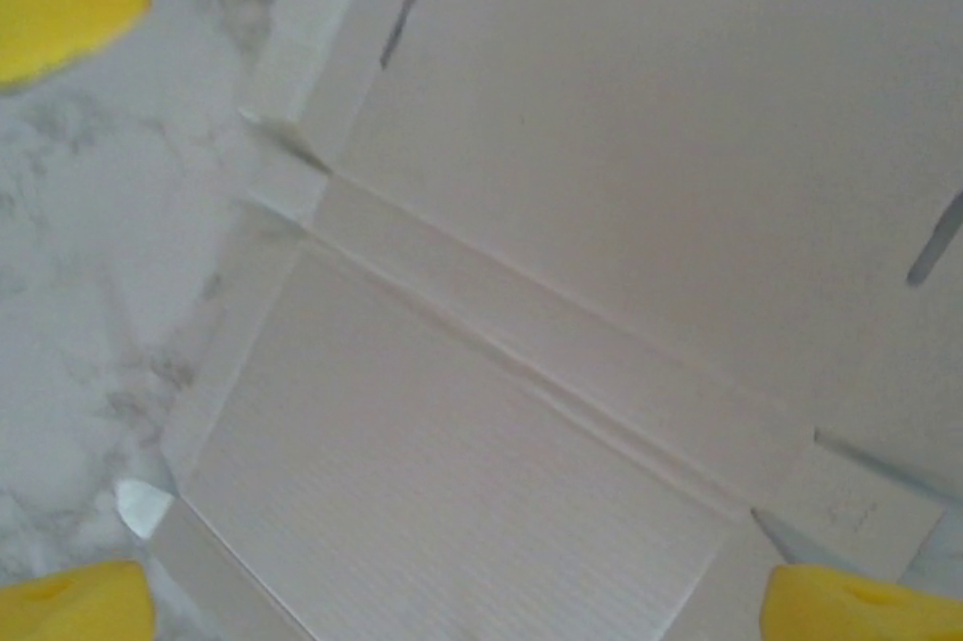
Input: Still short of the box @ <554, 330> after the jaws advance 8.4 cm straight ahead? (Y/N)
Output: Y
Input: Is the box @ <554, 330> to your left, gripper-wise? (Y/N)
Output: N
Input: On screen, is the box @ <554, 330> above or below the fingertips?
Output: above
